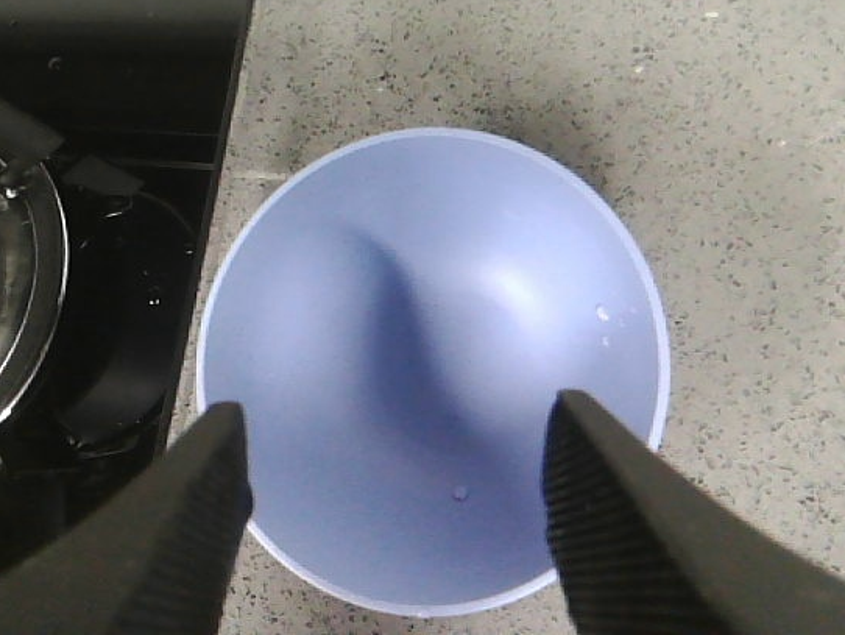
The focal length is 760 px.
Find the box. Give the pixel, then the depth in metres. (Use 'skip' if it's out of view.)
skip

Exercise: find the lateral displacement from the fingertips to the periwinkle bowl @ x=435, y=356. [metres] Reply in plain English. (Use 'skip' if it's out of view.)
0.015 m to the right, roughly.

